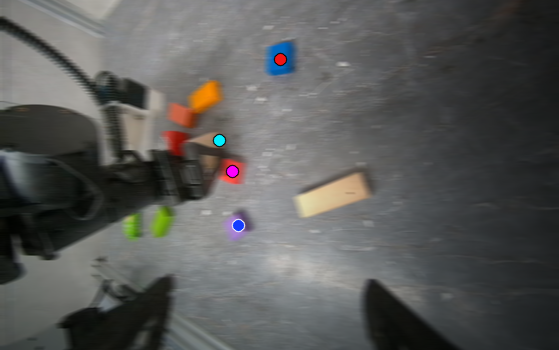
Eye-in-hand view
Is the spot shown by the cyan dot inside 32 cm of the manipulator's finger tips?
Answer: Yes.
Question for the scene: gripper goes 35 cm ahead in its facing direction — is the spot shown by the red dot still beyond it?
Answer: No.
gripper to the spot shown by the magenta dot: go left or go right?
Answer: Should be left.
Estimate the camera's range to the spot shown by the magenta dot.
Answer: 29 cm or so.
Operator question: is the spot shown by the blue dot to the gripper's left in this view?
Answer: Yes.
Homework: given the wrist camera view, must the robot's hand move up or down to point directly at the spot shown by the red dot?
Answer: Move the hand up.
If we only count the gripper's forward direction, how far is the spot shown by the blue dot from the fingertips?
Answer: Roughly 16 cm.
